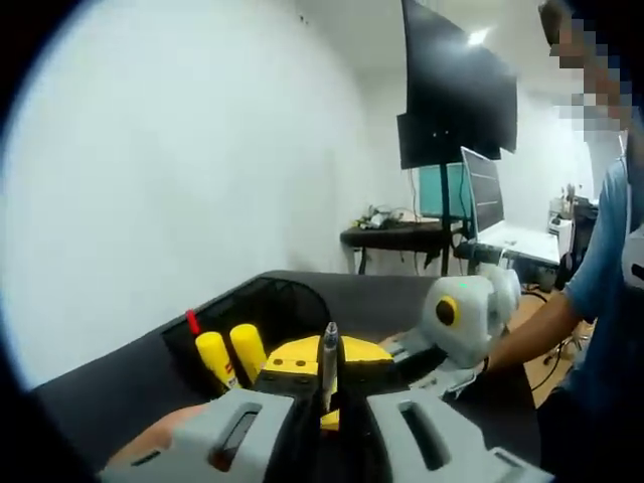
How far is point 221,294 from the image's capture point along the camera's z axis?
1.810 ft

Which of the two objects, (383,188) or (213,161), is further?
(383,188)

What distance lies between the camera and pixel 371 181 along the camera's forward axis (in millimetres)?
1886

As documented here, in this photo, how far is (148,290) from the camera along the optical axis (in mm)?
344

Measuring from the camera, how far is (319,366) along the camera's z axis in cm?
8.6

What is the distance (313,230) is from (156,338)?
2.641ft

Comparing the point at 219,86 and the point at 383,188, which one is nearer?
the point at 219,86

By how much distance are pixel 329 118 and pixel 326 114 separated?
42mm

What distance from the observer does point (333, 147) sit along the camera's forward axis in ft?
3.90

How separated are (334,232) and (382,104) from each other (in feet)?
5.37

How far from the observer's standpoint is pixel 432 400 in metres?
0.05

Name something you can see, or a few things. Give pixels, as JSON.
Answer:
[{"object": "grey pen", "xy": [329, 352]}]

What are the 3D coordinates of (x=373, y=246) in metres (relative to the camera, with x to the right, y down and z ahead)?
(0.291, 0.028, 1.276)

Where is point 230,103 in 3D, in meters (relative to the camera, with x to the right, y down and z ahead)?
(-0.305, -0.443, 0.528)

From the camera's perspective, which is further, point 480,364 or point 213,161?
point 213,161

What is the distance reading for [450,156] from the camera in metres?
0.83

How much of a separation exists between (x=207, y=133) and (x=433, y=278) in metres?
0.74

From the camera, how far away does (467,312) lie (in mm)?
122
